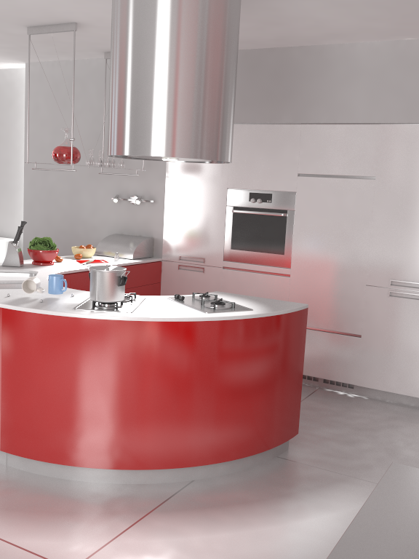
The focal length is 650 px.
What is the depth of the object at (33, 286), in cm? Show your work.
Edge pixels: (22, 289), (43, 289)
Physical size ≈ 11.8 cm
Size in the image = 43 − 22 = 21 px
Depth = focal length × physical size / size in the image = 650 × 11.8 / 21 = 365.2 cm
